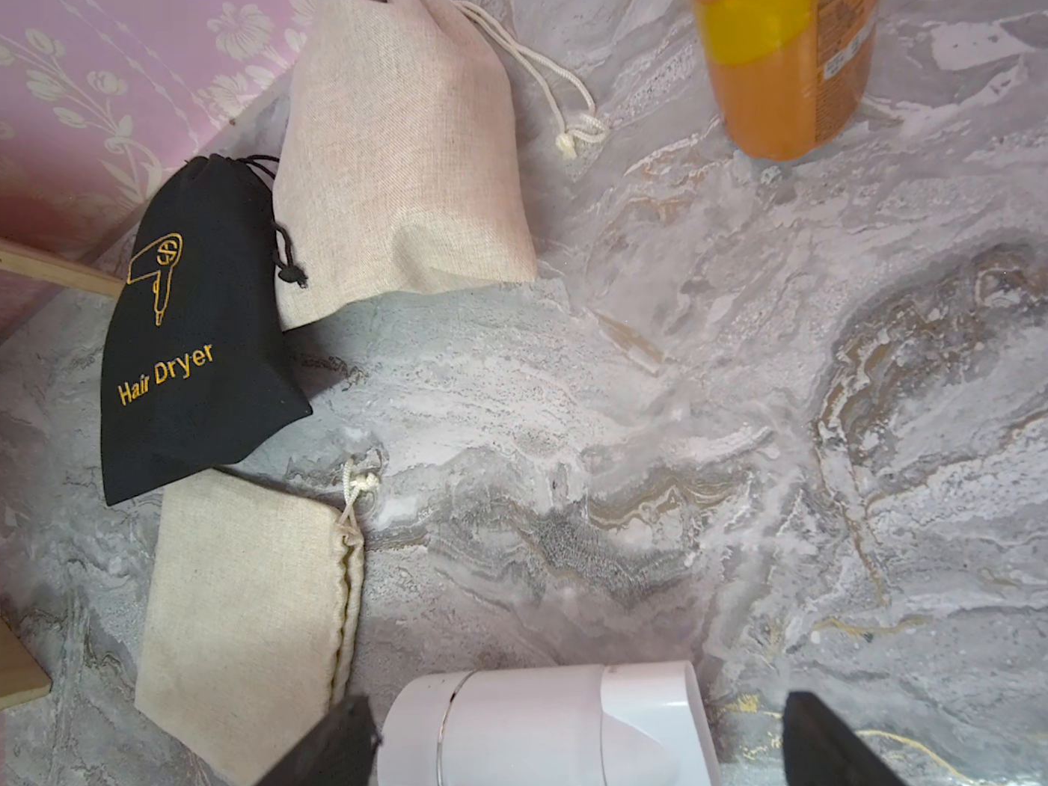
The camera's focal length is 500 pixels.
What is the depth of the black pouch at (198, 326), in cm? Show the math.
True size ≈ 21.2 cm
Edge pixels: (188, 162), (208, 467)
Size in the image = sqrt((208 - 188)^2 + (467 - 162)^2) = 306 px
Depth = focal length * true size / size in the image = 500 * 21.2 / 306 = 34.6 cm
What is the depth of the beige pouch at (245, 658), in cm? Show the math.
True size ≈ 21.4 cm
Edge pixels: (229, 779), (269, 490)
Size in the image = sqrt((269 - 229)^2 + (779 - 490)^2) = 292 px
Depth = focal length * true size / size in the image = 500 * 21.4 / 292 = 36.6 cm
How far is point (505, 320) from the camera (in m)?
0.311
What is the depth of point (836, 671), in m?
0.226
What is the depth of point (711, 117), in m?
0.265
